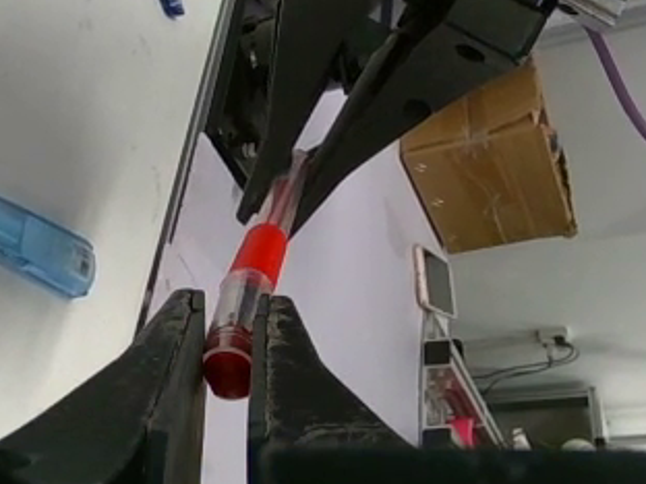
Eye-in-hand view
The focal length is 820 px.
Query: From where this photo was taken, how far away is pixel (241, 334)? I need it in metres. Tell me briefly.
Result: 0.135m or so.
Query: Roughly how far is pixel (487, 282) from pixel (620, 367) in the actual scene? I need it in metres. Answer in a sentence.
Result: I'd say 0.667m.
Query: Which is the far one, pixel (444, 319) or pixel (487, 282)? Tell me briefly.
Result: Looks like pixel (487, 282).
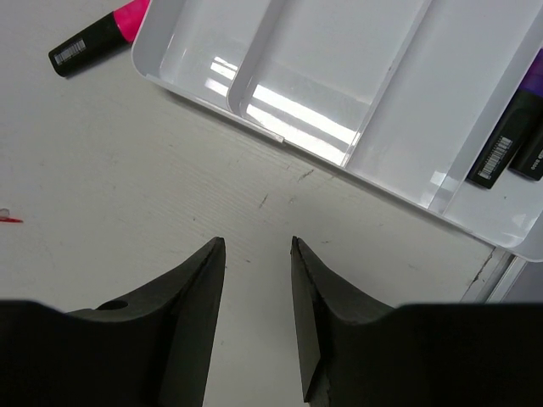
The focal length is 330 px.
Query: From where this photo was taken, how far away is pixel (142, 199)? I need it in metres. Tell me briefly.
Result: 0.307m or so.
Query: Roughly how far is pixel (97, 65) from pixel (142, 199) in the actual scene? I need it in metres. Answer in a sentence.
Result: I'd say 0.127m.
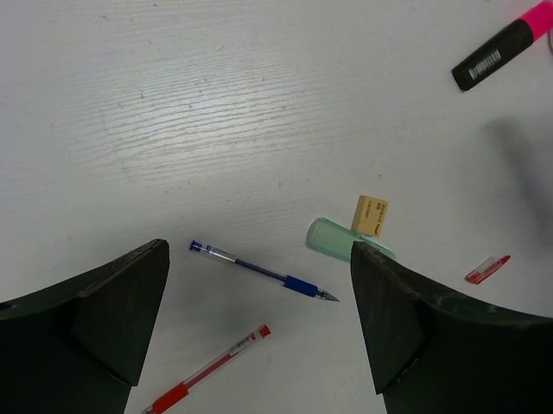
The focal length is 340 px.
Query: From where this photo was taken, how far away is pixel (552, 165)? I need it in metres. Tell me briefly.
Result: 0.334m or so.
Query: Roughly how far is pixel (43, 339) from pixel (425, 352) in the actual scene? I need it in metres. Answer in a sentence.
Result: I'd say 0.082m.
